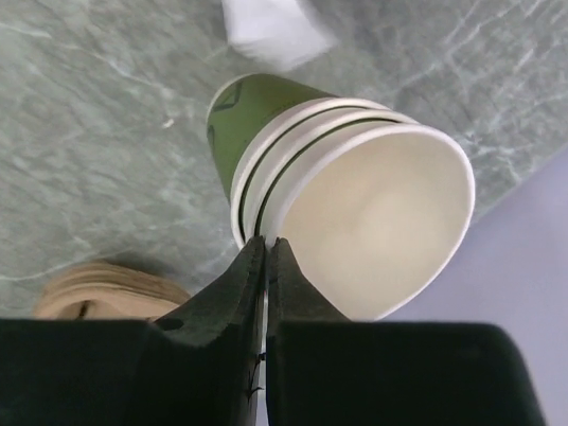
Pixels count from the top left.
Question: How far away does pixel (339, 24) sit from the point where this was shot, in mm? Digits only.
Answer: 280

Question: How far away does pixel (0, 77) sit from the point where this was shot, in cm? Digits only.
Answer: 23.6

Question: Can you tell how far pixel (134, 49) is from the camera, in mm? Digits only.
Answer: 250

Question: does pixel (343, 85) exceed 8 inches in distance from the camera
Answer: Yes

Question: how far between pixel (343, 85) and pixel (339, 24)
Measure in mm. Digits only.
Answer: 42

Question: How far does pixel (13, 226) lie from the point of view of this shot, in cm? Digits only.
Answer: 27.7

